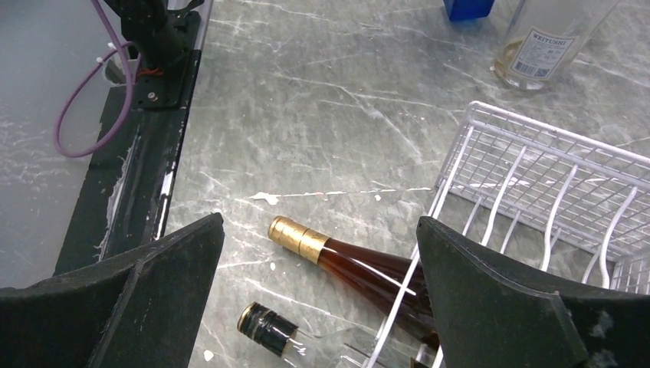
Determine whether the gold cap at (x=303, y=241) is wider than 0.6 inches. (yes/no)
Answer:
Yes.
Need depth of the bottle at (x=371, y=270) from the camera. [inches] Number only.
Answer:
12.0
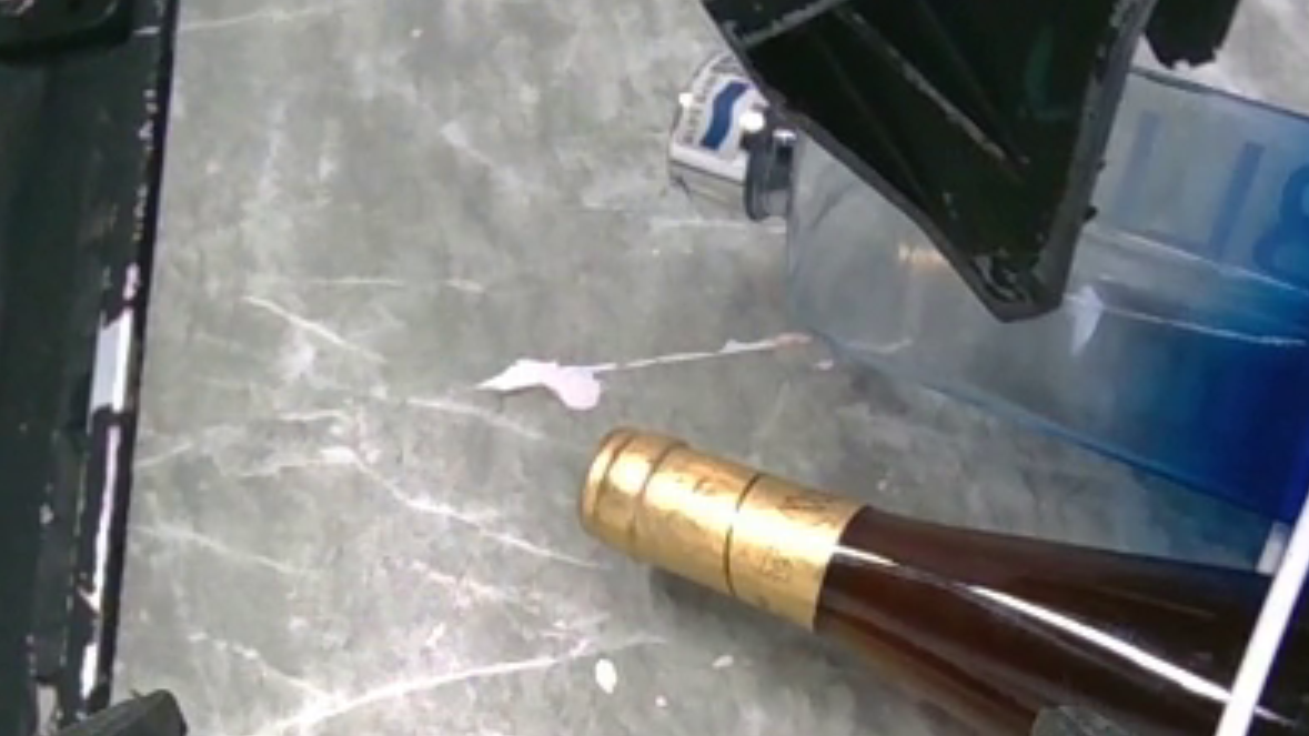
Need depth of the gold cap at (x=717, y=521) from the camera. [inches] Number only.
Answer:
12.4
